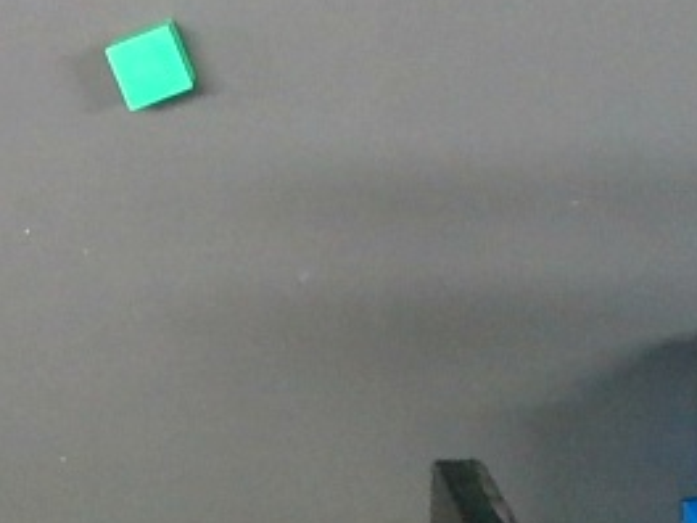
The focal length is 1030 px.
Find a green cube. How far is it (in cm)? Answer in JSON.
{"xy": [149, 59], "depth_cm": 53.2}
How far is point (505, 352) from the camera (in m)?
0.588
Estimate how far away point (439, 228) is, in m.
0.573
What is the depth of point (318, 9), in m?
0.549
